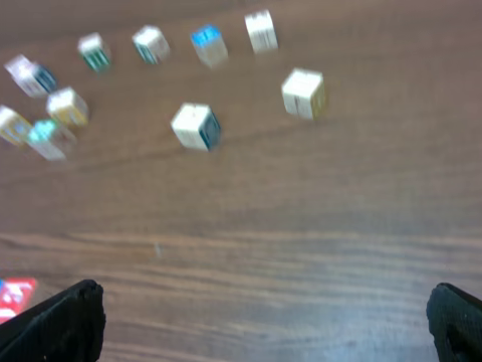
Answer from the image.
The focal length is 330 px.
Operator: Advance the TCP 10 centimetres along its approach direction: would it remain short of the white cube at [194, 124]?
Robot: yes
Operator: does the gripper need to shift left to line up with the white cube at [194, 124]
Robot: yes
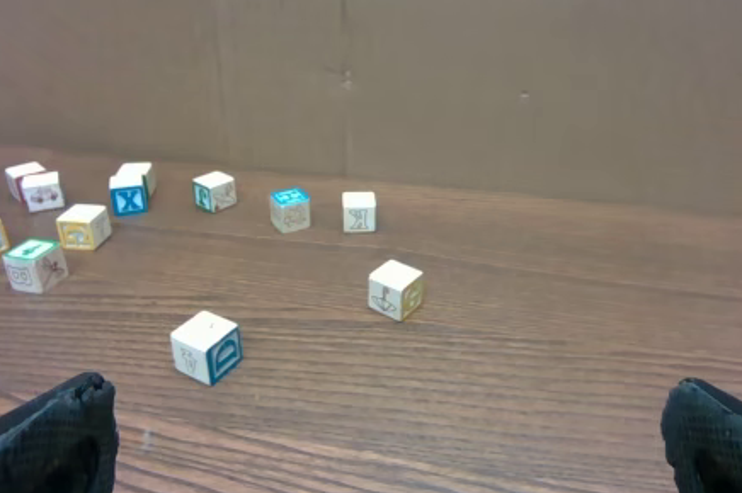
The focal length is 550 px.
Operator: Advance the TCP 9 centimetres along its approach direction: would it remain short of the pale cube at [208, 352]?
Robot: yes
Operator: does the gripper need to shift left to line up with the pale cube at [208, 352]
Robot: yes
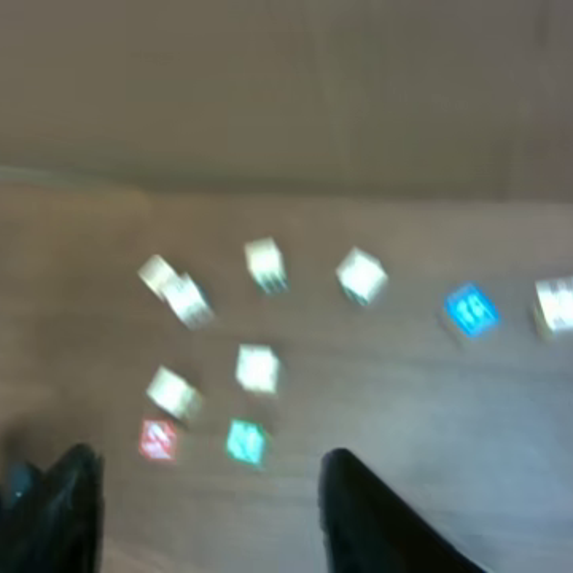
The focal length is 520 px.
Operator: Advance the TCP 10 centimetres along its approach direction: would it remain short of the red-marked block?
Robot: yes
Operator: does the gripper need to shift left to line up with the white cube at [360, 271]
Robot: no
